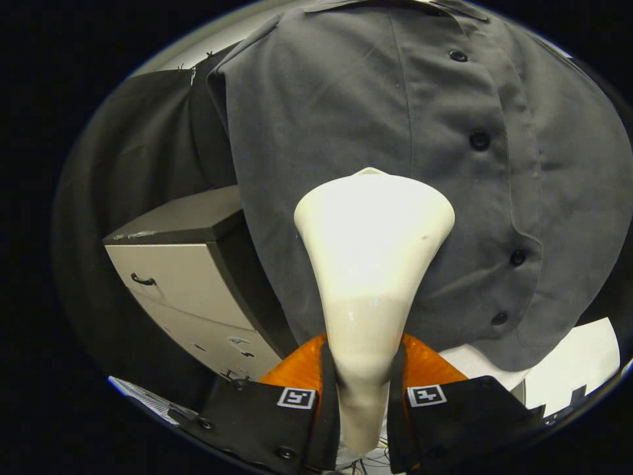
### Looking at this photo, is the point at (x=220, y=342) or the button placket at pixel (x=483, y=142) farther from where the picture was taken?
the point at (x=220, y=342)

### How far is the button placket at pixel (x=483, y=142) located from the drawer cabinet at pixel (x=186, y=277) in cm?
around 33.2 cm

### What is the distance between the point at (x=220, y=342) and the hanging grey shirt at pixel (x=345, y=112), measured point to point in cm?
around 44.0 cm

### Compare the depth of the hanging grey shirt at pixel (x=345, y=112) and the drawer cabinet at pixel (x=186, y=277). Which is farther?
the drawer cabinet

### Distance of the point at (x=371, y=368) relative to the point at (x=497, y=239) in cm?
around 13.3 cm

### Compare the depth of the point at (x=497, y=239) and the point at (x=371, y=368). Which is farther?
the point at (x=497, y=239)

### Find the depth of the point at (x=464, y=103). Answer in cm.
around 9.4 cm

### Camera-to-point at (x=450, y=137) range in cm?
around 11.2 cm

